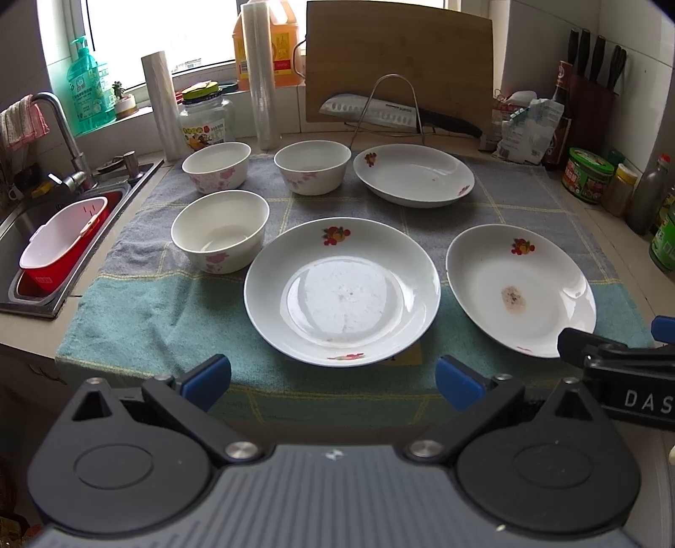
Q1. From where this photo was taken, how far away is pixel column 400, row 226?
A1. 0.390 meters

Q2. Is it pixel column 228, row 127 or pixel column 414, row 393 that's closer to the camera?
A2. Pixel column 414, row 393

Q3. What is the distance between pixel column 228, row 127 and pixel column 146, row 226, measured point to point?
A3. 0.258 meters

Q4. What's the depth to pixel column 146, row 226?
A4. 0.408 meters

